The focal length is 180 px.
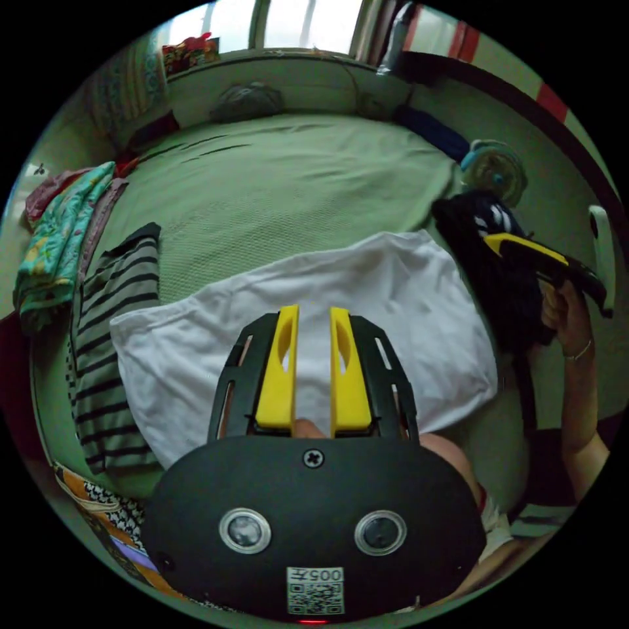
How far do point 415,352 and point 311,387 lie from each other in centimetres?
17.8

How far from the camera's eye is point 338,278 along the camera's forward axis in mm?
297

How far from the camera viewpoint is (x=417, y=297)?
1.031 feet

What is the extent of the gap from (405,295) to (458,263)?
0.212 metres

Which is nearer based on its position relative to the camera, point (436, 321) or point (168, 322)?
point (168, 322)

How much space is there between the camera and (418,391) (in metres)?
0.255

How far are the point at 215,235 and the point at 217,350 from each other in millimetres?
217

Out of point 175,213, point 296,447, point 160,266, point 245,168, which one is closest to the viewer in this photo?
point 296,447

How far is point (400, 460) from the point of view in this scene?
4.5 cm

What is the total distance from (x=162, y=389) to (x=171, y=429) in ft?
0.198

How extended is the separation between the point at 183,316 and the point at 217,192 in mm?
324

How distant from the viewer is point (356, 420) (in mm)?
64

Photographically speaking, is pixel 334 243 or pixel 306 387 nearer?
pixel 306 387

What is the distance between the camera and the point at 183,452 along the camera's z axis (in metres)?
0.182

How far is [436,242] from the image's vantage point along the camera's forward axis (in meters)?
0.365

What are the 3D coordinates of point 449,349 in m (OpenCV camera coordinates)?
(0.245, 0.054, 0.286)

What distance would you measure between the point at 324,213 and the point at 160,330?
0.368 metres

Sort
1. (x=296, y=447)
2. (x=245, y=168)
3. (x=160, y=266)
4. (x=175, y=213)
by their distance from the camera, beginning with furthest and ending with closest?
(x=245, y=168)
(x=175, y=213)
(x=160, y=266)
(x=296, y=447)

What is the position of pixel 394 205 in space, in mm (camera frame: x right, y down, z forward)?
(196, -291, 392)

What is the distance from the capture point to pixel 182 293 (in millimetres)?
253

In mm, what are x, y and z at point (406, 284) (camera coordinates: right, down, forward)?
(168, -68, 319)

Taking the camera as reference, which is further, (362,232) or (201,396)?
(362,232)

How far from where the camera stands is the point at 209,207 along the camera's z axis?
324 millimetres
